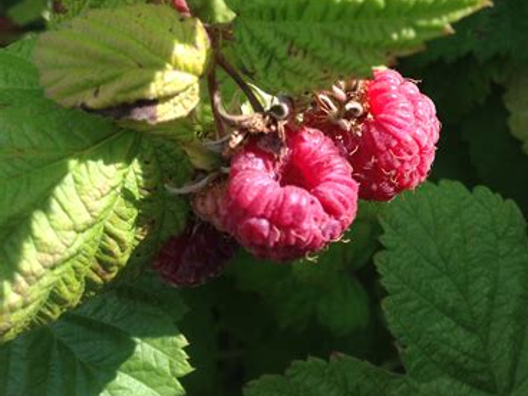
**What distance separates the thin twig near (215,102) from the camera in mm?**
204

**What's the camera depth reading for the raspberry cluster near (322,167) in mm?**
199

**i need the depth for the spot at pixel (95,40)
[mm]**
199

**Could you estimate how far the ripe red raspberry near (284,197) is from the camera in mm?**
195

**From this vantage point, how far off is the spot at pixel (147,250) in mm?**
216

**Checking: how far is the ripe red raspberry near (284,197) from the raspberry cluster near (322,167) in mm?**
7

